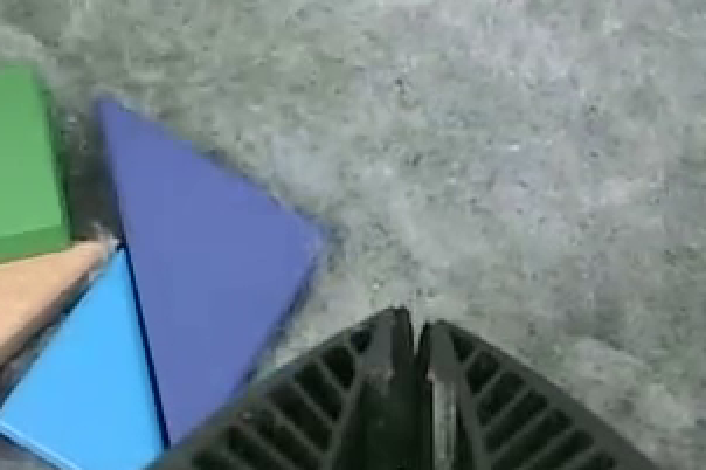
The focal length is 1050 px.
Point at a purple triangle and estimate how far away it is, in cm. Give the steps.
Pixel: (220, 253)
Edges: (133, 272), (321, 232)
Apparent span = √((321 − 133)² + (272 − 232)²) = 192 px
Actual span ≈ 3.2 cm
Depth = focal length × actual span ÷ apparent span = 1050 × 3.2 ÷ 192 = 17.5 cm
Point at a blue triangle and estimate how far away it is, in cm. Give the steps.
Pixel: (80, 410)
Edges: (54, 337), (155, 412)
Apparent span = √((155 − 54)² + (412 − 337)²) = 126 px
Actual span ≈ 2.0 cm
Depth = focal length × actual span ÷ apparent span = 1050 × 2.0 ÷ 126 = 16.7 cm
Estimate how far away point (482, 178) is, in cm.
20.3
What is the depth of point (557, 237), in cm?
20.2
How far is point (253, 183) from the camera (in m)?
0.194
